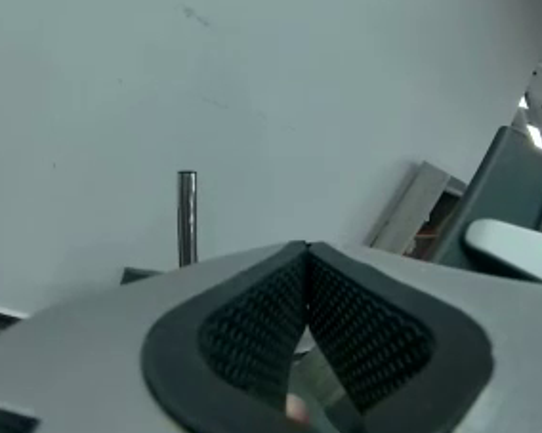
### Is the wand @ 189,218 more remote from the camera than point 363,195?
no

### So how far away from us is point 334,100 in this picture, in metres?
0.756 m

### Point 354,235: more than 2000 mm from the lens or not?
no

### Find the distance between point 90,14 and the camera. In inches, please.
16.3 in

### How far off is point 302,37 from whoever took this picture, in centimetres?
60.1 cm

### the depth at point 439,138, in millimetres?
1117 mm

